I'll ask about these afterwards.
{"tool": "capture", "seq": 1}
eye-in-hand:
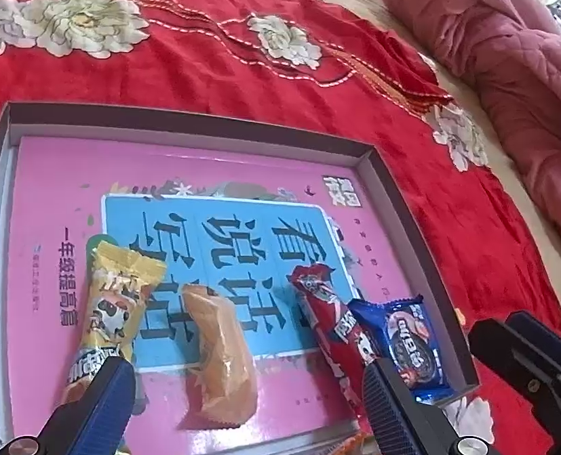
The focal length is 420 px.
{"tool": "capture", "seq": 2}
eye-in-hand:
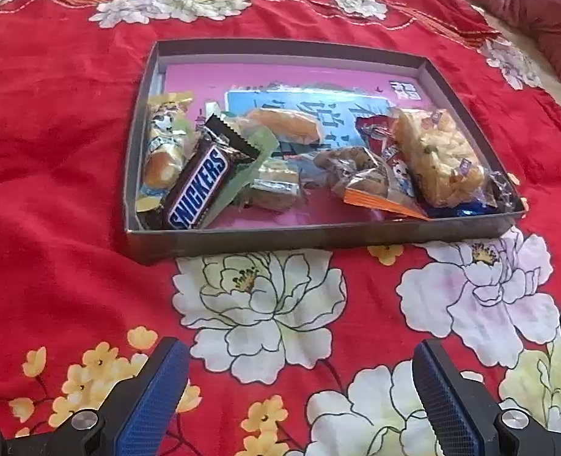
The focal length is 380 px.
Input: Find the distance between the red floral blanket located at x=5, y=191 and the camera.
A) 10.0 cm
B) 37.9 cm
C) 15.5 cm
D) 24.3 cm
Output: D
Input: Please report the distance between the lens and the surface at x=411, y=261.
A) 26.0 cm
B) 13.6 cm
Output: A
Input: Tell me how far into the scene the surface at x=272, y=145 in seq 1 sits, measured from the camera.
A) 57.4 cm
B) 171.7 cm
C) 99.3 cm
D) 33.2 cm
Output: D
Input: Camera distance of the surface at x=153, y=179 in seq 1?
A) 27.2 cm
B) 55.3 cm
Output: A
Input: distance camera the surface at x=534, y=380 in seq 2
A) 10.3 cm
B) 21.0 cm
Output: B
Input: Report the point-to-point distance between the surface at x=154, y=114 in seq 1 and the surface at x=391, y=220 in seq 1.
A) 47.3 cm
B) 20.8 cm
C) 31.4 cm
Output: B
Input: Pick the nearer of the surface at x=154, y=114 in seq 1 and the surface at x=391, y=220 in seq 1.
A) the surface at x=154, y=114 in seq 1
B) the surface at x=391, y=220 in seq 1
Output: A
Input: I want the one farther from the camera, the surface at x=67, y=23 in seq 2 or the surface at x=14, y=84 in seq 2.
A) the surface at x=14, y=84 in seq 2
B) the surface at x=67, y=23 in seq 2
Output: B
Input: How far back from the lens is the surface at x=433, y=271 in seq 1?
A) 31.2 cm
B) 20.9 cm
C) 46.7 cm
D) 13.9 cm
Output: A
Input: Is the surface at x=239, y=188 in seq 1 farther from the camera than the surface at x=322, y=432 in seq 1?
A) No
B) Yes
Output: B
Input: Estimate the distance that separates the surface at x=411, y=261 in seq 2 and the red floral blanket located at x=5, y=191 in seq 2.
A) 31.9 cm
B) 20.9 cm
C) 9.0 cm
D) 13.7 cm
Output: A
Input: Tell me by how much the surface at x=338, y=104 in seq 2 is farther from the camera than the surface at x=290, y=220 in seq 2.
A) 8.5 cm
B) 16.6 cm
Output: A
